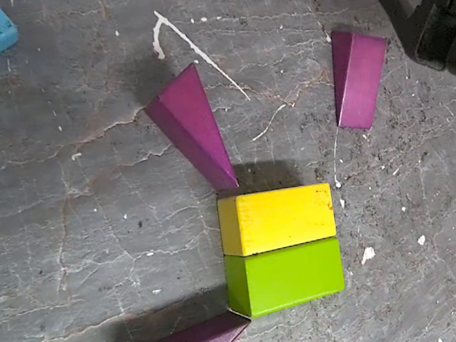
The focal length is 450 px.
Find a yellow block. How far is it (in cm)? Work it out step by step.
Pixel: (289, 217)
Edge pixels: (221, 228), (333, 212)
Size in the image = √((333 - 221)² + (228 - 212)²) = 113 px
Real size ≈ 6.4 cm
Distance = focal length × real size / size in the image = 450 × 6.4 / 113 = 25.5 cm
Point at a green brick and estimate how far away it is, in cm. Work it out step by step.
Pixel: (284, 278)
Edge pixels: (228, 288), (342, 269)
Size in the image = √((342 - 228)² + (288 - 269)²) = 116 px
Real size ≈ 6.5 cm
Distance = focal length × real size / size in the image = 450 × 6.5 / 116 = 25.2 cm
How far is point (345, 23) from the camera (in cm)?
31.5
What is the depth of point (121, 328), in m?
0.223
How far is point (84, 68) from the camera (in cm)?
22.6
